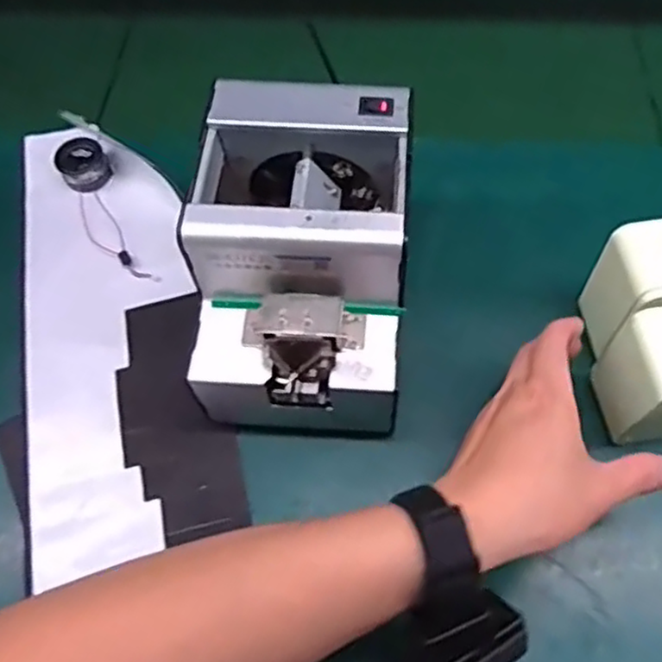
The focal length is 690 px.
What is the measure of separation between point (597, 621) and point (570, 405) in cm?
14.8

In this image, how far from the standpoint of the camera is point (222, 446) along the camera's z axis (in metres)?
0.470

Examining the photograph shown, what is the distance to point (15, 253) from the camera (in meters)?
0.549

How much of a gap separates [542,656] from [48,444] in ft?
1.114

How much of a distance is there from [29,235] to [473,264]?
0.353 metres

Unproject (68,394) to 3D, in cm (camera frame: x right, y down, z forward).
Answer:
(-18.0, 4.3, 48.9)

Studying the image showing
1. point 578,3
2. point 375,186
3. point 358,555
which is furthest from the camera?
point 578,3

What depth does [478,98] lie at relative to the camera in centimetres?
64.4

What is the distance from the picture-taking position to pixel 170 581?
1.019 ft

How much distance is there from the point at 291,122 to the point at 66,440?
259 mm

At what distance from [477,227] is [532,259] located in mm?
49

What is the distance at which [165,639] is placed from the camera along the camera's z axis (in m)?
0.293

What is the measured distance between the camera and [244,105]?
420mm

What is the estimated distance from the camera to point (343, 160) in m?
0.442

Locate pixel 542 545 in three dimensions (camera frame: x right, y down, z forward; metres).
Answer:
(0.101, 0.101, 0.327)

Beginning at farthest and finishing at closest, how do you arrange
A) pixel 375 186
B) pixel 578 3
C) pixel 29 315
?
pixel 578 3
pixel 29 315
pixel 375 186

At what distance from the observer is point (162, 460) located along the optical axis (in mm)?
469

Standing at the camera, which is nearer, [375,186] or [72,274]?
[375,186]

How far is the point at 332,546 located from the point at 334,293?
15.7 centimetres

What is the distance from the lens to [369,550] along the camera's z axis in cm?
31.3

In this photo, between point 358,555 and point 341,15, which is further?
point 341,15

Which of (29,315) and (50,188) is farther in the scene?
(50,188)

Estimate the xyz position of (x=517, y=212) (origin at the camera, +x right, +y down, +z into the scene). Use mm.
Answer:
(146, -93, 524)
